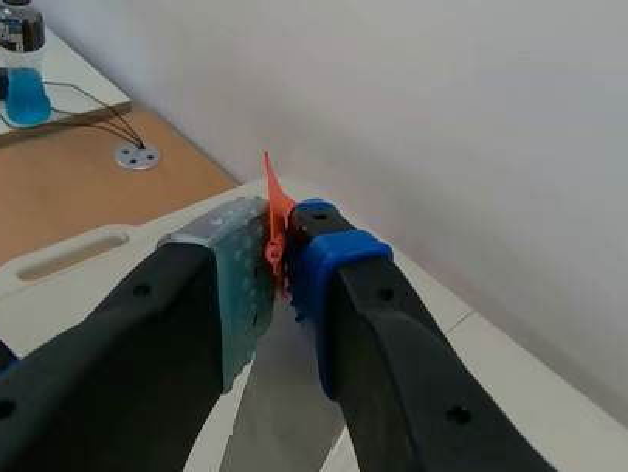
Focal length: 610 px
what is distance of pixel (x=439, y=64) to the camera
I'd estimate 674 millimeters.
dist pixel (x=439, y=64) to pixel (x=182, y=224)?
Close to 334 millimeters.
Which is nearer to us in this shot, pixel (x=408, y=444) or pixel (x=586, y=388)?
The closer one is pixel (x=408, y=444).
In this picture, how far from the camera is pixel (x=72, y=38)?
I'd say 1233 millimeters.
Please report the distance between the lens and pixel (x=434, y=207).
Pixel (x=434, y=207) sits about 759 millimeters away.
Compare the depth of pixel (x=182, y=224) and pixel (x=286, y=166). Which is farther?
Pixel (x=286, y=166) is farther.
